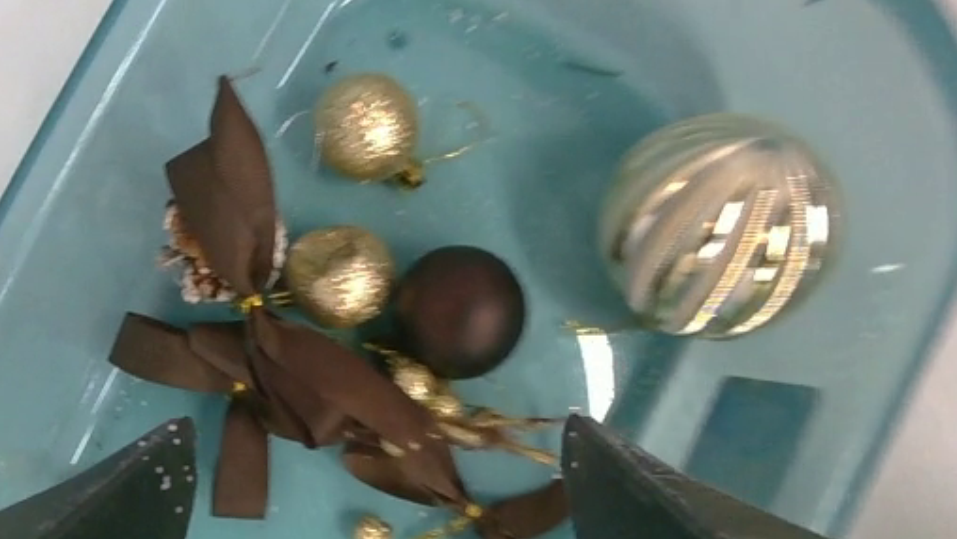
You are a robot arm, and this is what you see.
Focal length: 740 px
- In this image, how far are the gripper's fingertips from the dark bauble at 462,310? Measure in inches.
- Estimated at 4.1 inches.
